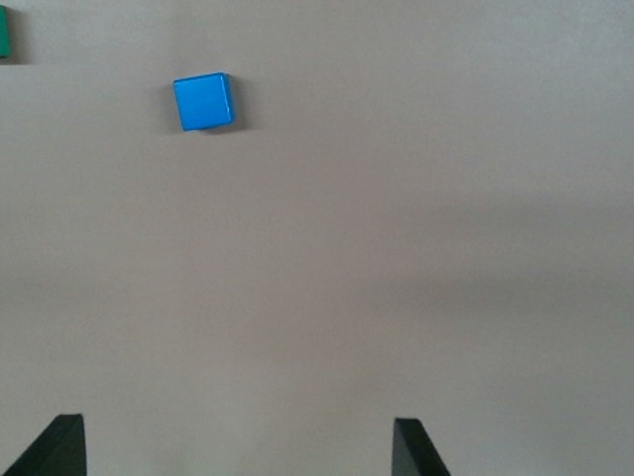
The up/down move of the end effector in its own frame that lines it up with the blue cube at pixel [205, 107] is 15 cm up.
The approach-axis offset between the TCP and the blue cube at pixel [205, 107] is 38 cm.
Measured left/right from the fingertips, the blue cube at pixel [205, 107] sits 6 cm to the left.
